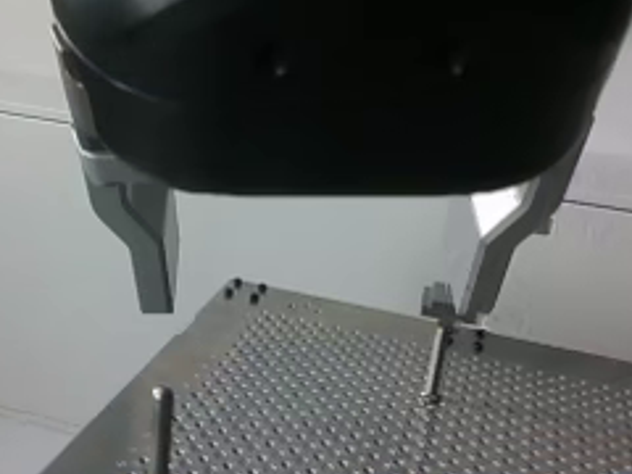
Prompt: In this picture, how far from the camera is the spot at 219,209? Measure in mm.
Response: From the viewpoint of this photo, the spot at 219,209 is 1407 millimetres away.

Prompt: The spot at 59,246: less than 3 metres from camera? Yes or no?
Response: yes

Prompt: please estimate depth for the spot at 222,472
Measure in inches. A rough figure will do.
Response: The spot at 222,472 sits 23 inches from the camera.

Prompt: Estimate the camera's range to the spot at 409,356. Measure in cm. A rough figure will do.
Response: The camera is separated from the spot at 409,356 by 79 centimetres.

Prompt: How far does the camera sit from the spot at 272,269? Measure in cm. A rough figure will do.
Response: The spot at 272,269 appears at a camera distance of 142 centimetres.

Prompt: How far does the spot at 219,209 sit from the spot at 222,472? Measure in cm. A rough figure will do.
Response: The distance separating the spot at 222,472 and the spot at 219,209 is roughly 85 centimetres.

